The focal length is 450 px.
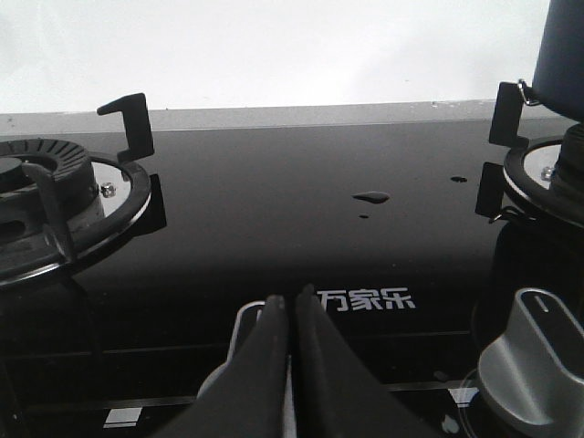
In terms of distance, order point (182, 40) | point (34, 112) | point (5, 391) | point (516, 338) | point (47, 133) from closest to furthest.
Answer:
point (516, 338)
point (5, 391)
point (47, 133)
point (182, 40)
point (34, 112)

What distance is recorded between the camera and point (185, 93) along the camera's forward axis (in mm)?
530

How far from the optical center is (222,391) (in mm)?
65

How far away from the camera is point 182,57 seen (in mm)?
510

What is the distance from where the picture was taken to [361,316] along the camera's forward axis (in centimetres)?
21.6

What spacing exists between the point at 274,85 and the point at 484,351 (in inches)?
16.49

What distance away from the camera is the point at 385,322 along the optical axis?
0.696 feet

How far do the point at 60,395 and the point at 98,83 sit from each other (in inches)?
16.67

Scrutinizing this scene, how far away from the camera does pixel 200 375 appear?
0.187 m

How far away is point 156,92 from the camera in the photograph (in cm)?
52.8

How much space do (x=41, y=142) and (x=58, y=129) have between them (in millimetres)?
157

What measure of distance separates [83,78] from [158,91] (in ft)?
0.274

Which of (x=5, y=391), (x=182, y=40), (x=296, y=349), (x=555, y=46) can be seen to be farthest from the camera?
(x=182, y=40)

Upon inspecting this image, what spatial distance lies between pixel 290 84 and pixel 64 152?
0.284 metres

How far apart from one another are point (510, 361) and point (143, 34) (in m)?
0.476

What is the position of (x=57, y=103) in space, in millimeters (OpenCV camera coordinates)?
(-274, -114, 531)

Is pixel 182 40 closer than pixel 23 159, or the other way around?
pixel 23 159

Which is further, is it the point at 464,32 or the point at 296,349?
the point at 464,32

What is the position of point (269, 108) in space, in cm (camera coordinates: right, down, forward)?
(-2.7, -11.1, 53.7)

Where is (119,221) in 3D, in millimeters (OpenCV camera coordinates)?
(-108, 13, 283)

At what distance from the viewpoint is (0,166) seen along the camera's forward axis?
28.8 centimetres

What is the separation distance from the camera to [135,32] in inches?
19.49

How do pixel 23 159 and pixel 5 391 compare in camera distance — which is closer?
pixel 5 391
